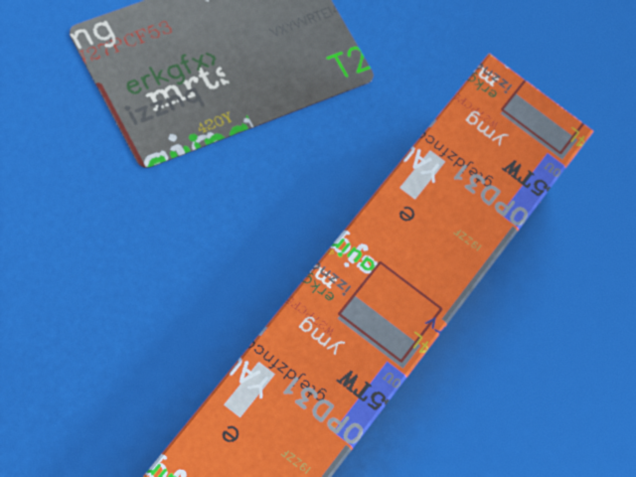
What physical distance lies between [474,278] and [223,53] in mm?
121

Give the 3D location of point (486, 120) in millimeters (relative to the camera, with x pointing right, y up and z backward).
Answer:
(51, 35, -597)

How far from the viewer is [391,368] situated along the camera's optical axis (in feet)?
1.827

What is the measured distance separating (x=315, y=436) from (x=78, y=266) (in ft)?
0.327

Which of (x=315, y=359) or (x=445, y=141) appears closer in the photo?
(x=315, y=359)

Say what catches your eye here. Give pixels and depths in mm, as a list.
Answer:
- card (214,68): 633 mm

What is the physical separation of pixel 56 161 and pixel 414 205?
11.3 centimetres

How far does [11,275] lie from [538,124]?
6.49 inches

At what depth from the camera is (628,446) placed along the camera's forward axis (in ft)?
2.007

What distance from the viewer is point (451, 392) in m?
0.606

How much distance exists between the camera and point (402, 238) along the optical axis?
574 millimetres

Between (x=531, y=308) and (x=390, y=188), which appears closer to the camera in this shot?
(x=390, y=188)

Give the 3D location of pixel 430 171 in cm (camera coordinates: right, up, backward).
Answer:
(3.3, 2.0, -58.5)

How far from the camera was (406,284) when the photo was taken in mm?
569

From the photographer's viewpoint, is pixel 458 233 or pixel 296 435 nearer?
pixel 296 435

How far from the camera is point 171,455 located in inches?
20.96

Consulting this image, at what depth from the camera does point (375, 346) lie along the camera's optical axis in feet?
1.832

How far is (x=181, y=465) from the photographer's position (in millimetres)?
532
